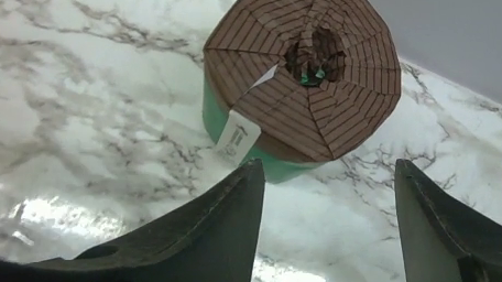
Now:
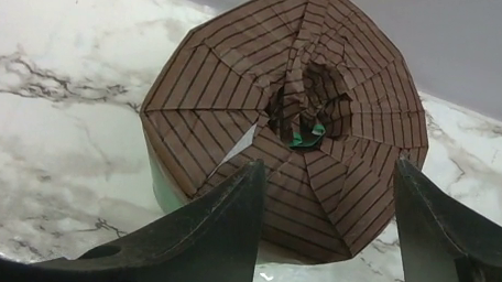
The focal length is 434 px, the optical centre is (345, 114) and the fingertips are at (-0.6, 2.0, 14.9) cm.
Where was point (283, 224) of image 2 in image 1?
[289, 131]
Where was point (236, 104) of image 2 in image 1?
[264, 49]
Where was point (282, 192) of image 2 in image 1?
[290, 110]
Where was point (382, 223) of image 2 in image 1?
[359, 139]
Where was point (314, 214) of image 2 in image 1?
[311, 128]
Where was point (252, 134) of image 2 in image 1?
[274, 71]
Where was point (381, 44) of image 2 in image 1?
[372, 19]
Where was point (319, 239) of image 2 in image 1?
[312, 145]
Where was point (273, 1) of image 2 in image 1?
out of view
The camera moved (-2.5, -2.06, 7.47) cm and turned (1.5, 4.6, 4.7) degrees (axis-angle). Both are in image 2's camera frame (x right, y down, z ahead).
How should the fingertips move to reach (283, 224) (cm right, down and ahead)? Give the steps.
Same point in image 1: (289, 131)
Lens distortion: small
Corrected for the turn = (289, 131) rotated by (-1.5, -4.6, -4.7) degrees = (255, 149)
Disparity in y = 149 - 224 = -75 px
Pixels from centre = 149 - 114 = 35 px
Depth = (focal length * move down - pixels from centre * move ahead) / disparity = (434 * (-2.06) - 35 * 7.47) / (-75) = (-894.04 - 261.45) / (-75) = -1155.49 / (-75) = 15.4 cm
Right of the camera = (x - centre x) * depth / focal length = (283 - 345) * 15.4 / 434 = -2.2 cm
Down from the camera = (y - centre y) * depth / focal length = (224 - 114) * 15.4 / 434 = 3.9 cm
From the fingertips = (right, down, depth) - fingertips = (-2.2, 3.9, 15.4) - (-0.6, 2.0, 14.9) = (-1.6, 1.9, 0.5) cm
Between the fingers? maybe
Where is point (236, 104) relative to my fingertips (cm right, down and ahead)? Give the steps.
Same point in image 1: (264, 49)
Lens distortion: small
Corrected for the turn = (264, 49) rotated by (-1.5, -4.6, -4.7) degrees = (223, 68)
Disparity in y = 68 - 104 = -36 px
Pixels from centre = 68 - 114 = -46 px
Depth = (focal length * move down - pixels from centre * move ahead) / disparity = (434 * (-2.06) - (-46) * 7.47) / (-36) = (-894.04 - (-343.62)) / (-36) = -550.42 / (-36) = 15.3 cm
Right of the camera = (x - centre x) * depth / focal length = (236 - 345) * 15.3 / 434 = -3.8 cm
Down from the camera = (y - centre y) * depth / focal length = (104 - 114) * 15.3 / 434 = -0.4 cm
From the fingertips = (right, down, depth) - fingertips = (-3.8, -0.4, 15.3) - (-0.6, 2.0, 14.9) = (-3.2, -2.4, 0.4) cm
Between the fingers? no
